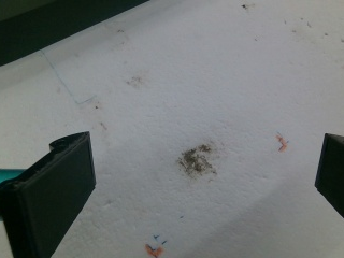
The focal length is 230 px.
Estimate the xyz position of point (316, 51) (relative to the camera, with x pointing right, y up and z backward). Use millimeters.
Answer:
(119, 64, -185)

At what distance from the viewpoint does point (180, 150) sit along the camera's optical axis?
0.479 feet

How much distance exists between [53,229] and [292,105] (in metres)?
0.159

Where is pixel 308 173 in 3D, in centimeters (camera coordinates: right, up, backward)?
(8.3, -2.7, -13.8)

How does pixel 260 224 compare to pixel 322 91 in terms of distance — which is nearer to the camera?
pixel 260 224

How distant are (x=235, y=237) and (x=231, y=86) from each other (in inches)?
3.98

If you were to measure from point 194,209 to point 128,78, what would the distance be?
0.102 metres

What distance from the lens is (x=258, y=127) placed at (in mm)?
153

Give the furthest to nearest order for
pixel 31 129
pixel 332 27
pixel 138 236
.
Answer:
1. pixel 332 27
2. pixel 31 129
3. pixel 138 236

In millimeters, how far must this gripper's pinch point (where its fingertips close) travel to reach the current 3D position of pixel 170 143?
38

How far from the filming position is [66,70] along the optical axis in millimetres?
176

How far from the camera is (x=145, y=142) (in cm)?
14.8

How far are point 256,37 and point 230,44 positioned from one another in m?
0.025

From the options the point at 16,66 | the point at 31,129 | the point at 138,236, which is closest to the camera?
the point at 138,236

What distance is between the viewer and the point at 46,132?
0.152 meters

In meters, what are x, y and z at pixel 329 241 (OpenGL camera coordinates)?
(0.084, -0.060, -0.120)

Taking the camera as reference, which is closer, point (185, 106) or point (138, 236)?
point (138, 236)

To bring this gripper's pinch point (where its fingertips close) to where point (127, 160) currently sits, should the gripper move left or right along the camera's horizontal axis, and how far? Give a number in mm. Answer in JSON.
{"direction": "left", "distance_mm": 41}

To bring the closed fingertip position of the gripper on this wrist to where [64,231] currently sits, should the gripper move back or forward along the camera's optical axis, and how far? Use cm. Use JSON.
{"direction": "back", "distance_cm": 4.3}

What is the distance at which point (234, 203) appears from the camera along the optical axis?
0.130 meters

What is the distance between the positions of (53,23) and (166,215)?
0.160 m

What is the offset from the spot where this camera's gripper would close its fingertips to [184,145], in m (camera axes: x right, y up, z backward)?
(-0.007, -0.003, -0.034)

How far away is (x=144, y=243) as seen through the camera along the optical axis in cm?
12.2

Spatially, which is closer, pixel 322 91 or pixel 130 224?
pixel 130 224

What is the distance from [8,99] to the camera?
164mm

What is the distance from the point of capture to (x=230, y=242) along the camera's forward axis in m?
0.121

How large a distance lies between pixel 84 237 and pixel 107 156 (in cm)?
4.6
